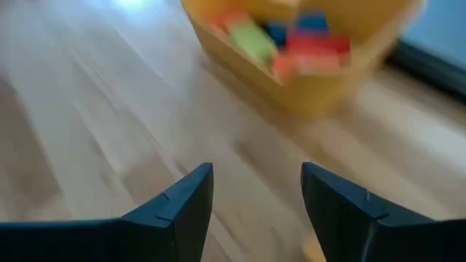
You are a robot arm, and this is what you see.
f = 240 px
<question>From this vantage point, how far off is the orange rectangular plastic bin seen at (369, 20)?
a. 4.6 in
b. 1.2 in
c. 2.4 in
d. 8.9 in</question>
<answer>d. 8.9 in</answer>
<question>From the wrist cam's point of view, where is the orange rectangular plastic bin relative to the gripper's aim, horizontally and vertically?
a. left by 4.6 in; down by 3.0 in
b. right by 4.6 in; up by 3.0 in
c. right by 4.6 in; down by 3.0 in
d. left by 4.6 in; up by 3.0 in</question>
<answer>b. right by 4.6 in; up by 3.0 in</answer>
